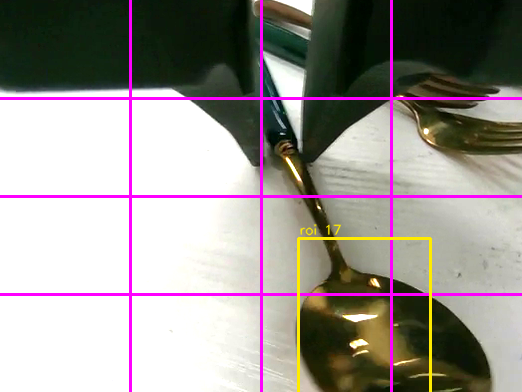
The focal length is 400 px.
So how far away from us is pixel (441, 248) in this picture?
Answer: 11.1 centimeters
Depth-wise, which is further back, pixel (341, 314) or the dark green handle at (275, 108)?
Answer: the dark green handle at (275, 108)
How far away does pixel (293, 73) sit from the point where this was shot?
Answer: 19.3 centimeters
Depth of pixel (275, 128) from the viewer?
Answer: 15.6 centimeters
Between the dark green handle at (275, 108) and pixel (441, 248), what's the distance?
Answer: 8.7 centimeters
